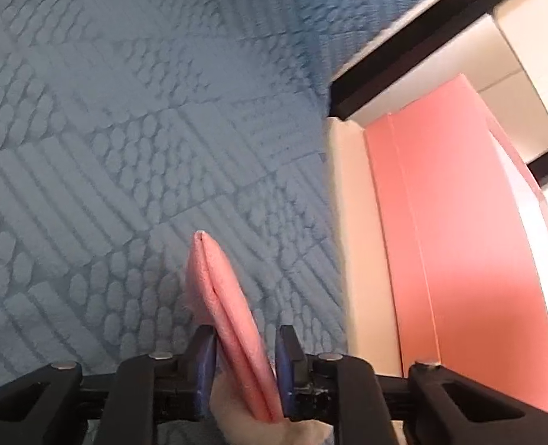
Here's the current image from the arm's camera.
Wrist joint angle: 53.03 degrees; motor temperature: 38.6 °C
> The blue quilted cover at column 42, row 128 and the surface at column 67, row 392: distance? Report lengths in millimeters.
About 169 millimeters
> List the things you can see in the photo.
Blue quilted fabric, a thin pink object, a pink box-like object, dark gripper fingers
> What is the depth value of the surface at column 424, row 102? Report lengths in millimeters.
About 407 millimeters
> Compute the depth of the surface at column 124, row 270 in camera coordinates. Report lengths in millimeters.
About 210 millimeters
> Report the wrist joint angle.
53.03 degrees
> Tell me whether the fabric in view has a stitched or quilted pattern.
Yes, it does.
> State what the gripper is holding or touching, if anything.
The gripper has a thin, upright pink object with a pale part at its base between its dark fingers.
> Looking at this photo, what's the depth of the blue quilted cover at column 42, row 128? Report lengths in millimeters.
About 206 millimeters
